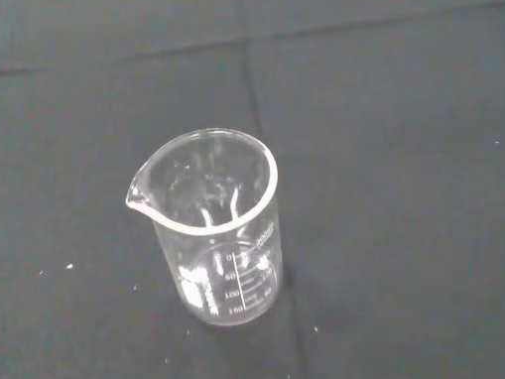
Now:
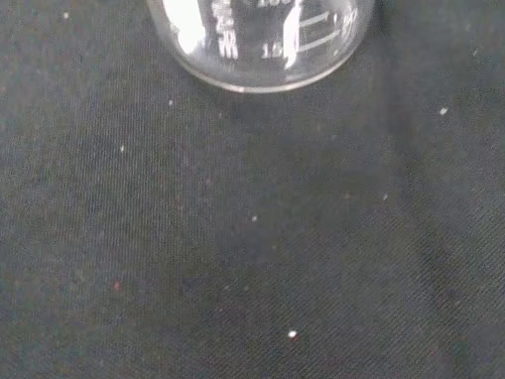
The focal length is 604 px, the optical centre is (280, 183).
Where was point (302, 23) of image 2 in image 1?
[246, 299]
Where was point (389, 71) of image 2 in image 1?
[292, 309]
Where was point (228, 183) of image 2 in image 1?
[216, 374]
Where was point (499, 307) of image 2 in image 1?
out of view
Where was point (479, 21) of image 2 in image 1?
[336, 279]
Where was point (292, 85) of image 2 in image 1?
[245, 320]
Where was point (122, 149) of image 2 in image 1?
[165, 361]
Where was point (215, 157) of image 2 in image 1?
[210, 361]
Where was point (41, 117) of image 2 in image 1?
[126, 346]
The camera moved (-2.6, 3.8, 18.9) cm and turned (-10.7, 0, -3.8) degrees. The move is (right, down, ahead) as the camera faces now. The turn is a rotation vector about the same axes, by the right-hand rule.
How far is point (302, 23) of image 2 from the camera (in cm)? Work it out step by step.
Match in image 1: (246, 299)
Lens distortion: small
With the camera's turn undone = (246, 299) rotated by (10.7, 0, 3.8) degrees = (243, 182)
Parallax in y = 182 - 23 = 159 px
Pixels from centre = 182 - 183 = -1 px
Depth = (focal length · move down - pixels from centre · move ahead) / parallax = (604 · 3.8 - (-1) · 18.9) / 159 = (2295.2 - (-18.9)) / 159 = 2314.1 / 159 = 14.6 cm
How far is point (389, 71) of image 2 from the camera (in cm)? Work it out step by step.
Match in image 1: (292, 309)
Lens distortion: small
With the camera's turn undone = (292, 309) rotated by (10.7, 0, 3.8) degrees = (287, 195)
Parallax in y = 195 - 71 = 124 px
Pixels from centre = 195 - 183 = 12 px
Depth = (focal length · move down - pixels from centre · move ahead) / parallax = (604 · 3.8 - 12 · 18.9) / 124 = (2295.2 - 226.8) / 124 = 2068.4 / 124 = 16.7 cm
